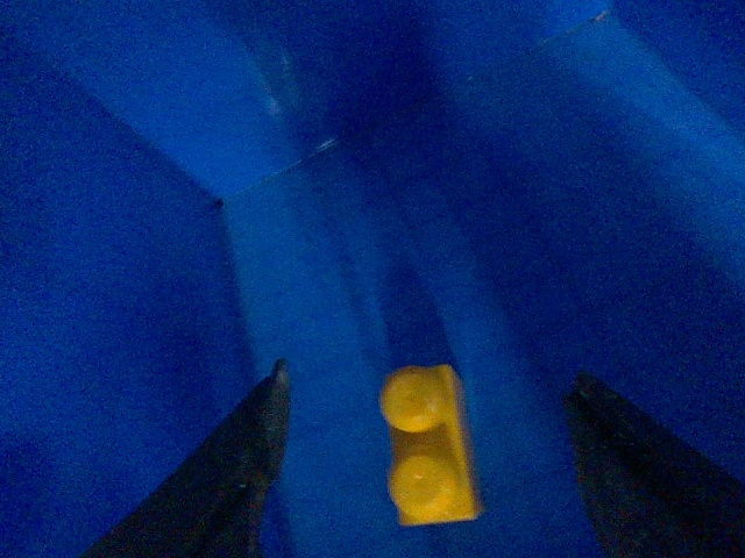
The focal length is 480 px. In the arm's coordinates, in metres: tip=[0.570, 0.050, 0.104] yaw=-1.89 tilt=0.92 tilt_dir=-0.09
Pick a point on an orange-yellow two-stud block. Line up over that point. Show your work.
Orange-yellow two-stud block: at (428, 444)
Where the gripper would land: (497, 431)
Gap right in the image ≈ -0.024 m
Gap up in the image ≈ -0.007 m
Image right, in the arm's axes = (cos(yaw), sin(yaw)) = (cos(-1.89), sin(-1.89)) = (-0.314, -0.949)
Image up, in the arm's axes = (-sin(yaw), cos(yaw)) = (0.949, -0.314)
Move = gap right * image right + gap up * image up = -0.024 * (-0.314, -0.949) + (-0.007) * (0.949, -0.314) = (0.001, 0.025) m
Target = tip + move = (0.570, 0.050) + (0.001, 0.025) = (0.571, 0.075) m
Length of the move = sqrt(0.001^2 + 0.025^2) = 0.025 m
Lined up already (within 0.02 m)? 0.025 >= 0.02, so no
